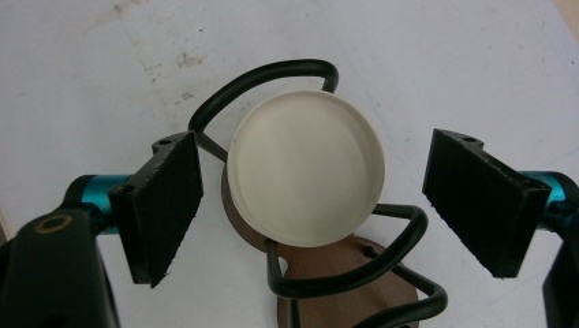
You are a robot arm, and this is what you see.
[INFO] closer: point (421, 202) or point (243, 174): point (243, 174)
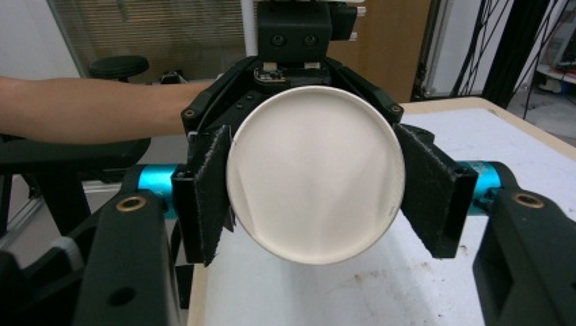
[INFO] closer: point (546, 52) or point (268, 194): point (268, 194)
